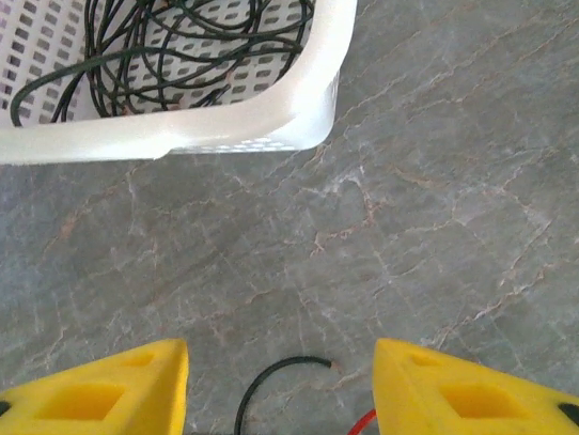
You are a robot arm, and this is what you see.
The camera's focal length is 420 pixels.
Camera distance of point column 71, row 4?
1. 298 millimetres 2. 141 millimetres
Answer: 1. 298 millimetres
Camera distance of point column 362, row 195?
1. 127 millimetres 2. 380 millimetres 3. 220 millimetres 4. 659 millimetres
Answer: 3. 220 millimetres
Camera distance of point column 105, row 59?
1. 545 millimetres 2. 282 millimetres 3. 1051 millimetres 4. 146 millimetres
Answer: 2. 282 millimetres
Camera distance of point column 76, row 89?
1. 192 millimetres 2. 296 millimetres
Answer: 2. 296 millimetres
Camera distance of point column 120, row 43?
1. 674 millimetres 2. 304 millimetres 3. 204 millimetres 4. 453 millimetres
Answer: 2. 304 millimetres
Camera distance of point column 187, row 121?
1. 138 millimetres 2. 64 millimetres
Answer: 1. 138 millimetres
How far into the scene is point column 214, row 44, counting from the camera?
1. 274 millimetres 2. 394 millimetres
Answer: 1. 274 millimetres
